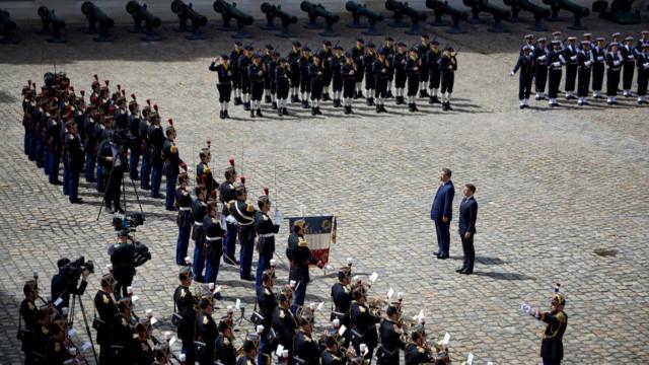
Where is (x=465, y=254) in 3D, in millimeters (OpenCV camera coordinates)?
(2397, 1229, 20891)

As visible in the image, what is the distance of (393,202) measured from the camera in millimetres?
24203

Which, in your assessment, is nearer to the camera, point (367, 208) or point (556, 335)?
point (556, 335)

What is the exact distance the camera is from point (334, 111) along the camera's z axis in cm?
3136

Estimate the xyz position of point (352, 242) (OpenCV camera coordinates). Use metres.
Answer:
(0.50, 1.08, 22.03)

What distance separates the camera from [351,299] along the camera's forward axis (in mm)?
17578

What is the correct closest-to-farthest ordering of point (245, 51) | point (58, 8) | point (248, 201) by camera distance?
point (248, 201)
point (245, 51)
point (58, 8)

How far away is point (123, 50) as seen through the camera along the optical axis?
120 feet

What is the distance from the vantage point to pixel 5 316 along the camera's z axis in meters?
18.4

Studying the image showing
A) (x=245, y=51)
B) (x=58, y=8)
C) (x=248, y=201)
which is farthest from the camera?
(x=58, y=8)

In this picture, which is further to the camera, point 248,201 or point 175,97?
point 175,97

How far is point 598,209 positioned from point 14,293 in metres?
11.4

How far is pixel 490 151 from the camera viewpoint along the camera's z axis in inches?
1101

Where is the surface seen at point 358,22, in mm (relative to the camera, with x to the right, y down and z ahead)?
(1125, -5288, 40812)

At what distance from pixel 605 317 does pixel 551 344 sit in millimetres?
2539

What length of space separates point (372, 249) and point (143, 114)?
21.1ft

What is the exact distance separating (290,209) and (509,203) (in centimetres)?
441

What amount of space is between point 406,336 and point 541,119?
1572cm

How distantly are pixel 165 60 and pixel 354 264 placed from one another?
16.4 meters

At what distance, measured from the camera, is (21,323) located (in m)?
17.9

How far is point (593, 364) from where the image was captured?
57.7 feet

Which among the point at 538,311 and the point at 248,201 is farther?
the point at 248,201

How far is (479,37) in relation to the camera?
131 ft
